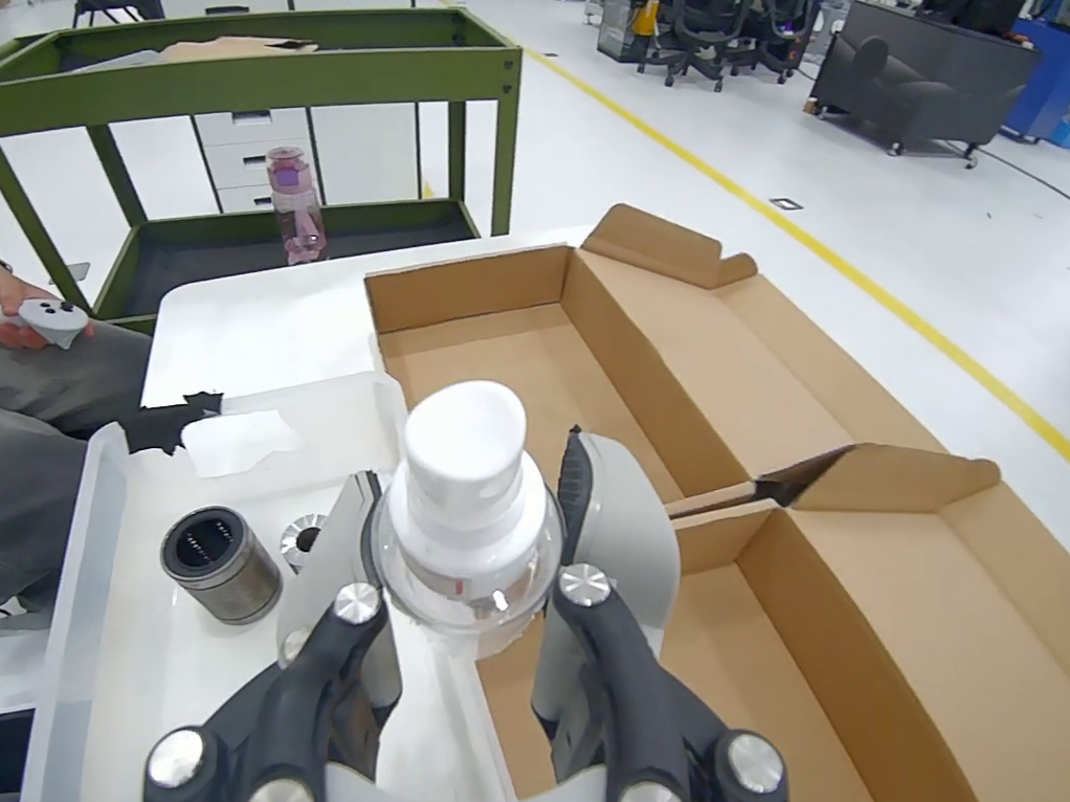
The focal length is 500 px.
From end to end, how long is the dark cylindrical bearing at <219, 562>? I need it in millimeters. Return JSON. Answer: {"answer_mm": 81}
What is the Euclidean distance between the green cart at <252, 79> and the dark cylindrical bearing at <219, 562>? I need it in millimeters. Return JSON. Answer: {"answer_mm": 575}
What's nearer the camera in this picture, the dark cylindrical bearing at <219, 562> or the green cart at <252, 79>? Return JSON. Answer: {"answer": "dark cylindrical bearing"}
